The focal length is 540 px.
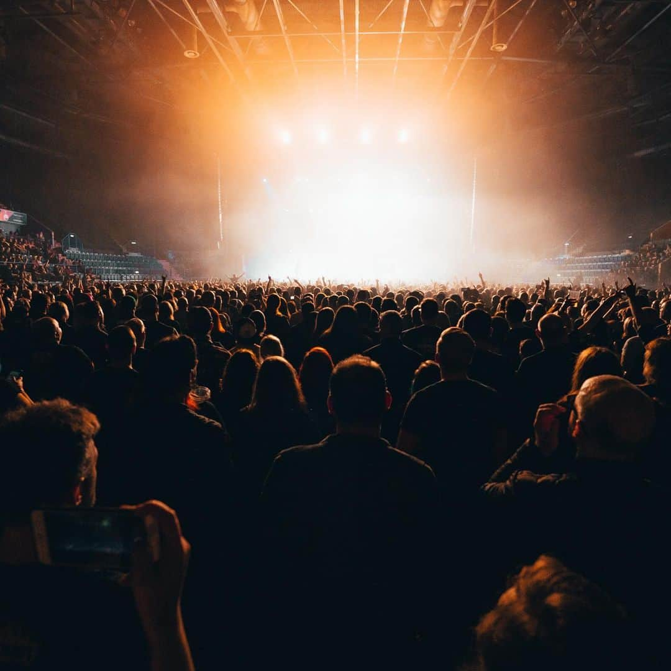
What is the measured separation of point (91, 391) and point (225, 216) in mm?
45876

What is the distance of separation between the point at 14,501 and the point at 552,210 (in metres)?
42.4

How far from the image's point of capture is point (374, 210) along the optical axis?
49.0 metres

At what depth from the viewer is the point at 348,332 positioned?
19.1 ft

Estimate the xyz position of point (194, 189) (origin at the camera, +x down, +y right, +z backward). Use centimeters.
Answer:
(-1194, -1158, -4419)

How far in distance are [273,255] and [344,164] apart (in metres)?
11.4

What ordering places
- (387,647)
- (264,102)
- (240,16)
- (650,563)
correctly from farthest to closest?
(264,102), (240,16), (387,647), (650,563)

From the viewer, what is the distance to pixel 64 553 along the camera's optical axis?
0.87 metres

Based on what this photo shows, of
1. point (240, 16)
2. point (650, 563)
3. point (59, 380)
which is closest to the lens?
point (650, 563)

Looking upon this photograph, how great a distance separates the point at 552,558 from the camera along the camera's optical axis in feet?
3.79

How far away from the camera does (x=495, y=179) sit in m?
40.8

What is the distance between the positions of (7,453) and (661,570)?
1.80 meters

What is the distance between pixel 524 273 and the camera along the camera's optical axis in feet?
118

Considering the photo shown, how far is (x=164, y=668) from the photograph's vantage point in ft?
3.39

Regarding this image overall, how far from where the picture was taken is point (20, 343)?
19.4 feet

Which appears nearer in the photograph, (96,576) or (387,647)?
(96,576)

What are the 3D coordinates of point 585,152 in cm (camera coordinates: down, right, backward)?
(-1236, 1690, -3644)

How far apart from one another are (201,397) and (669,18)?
30.4m

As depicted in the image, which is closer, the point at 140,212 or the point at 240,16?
the point at 240,16

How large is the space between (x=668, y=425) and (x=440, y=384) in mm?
1187

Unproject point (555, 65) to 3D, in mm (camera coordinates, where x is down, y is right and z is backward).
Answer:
(-13984, 11409, -27938)

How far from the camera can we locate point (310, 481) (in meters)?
1.91

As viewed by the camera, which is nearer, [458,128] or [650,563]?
[650,563]
